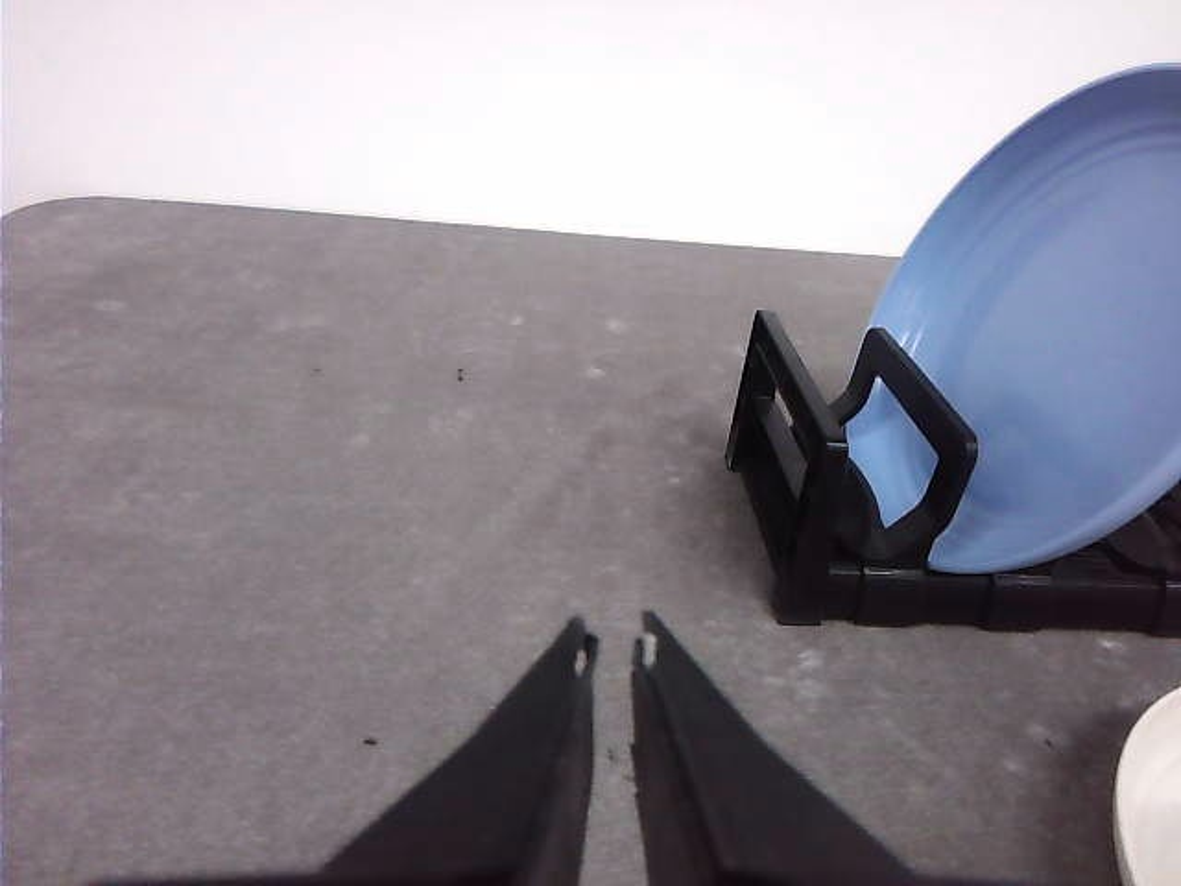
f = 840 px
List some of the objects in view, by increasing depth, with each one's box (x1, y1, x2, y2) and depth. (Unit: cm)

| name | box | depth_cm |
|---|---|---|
| black dish rack | [725, 312, 1181, 637] | 30.4 |
| blue plate | [847, 65, 1181, 572] | 35.2 |

